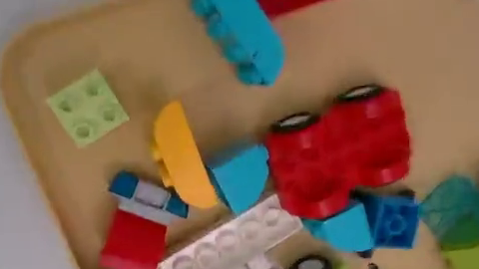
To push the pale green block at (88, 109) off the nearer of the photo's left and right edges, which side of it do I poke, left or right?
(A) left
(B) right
(B) right

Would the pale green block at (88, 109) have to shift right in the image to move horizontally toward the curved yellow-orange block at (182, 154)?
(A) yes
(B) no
(A) yes

